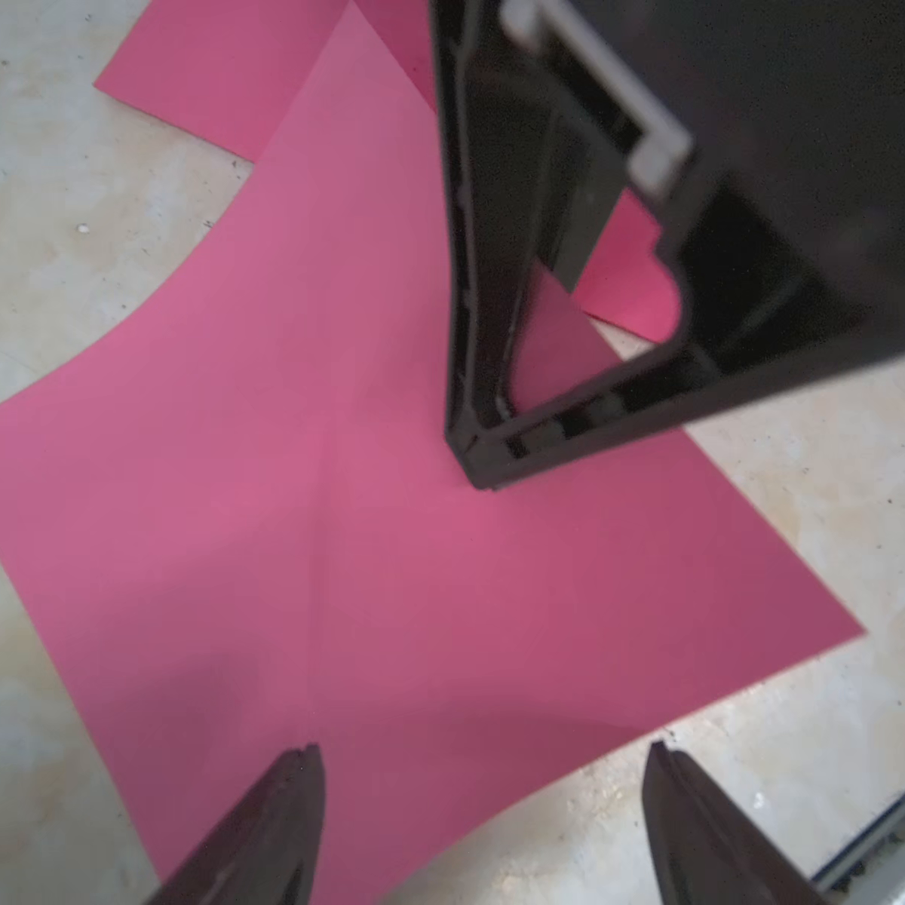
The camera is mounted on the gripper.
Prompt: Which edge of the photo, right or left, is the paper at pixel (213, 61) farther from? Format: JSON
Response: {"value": "right"}

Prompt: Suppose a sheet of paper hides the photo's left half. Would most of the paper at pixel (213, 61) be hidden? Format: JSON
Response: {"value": "yes"}

